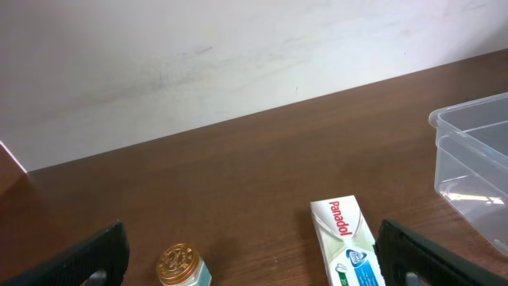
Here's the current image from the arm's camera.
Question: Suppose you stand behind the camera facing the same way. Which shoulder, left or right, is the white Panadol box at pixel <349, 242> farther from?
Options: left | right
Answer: left

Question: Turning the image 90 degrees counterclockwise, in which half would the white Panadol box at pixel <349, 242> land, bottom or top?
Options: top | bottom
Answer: top

